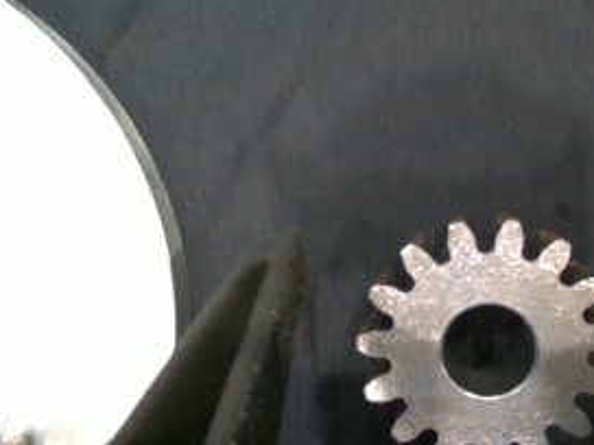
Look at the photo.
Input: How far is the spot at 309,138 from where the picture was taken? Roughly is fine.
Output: 14cm
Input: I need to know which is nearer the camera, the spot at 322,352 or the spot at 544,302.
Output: the spot at 544,302
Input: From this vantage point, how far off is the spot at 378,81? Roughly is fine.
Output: 13cm
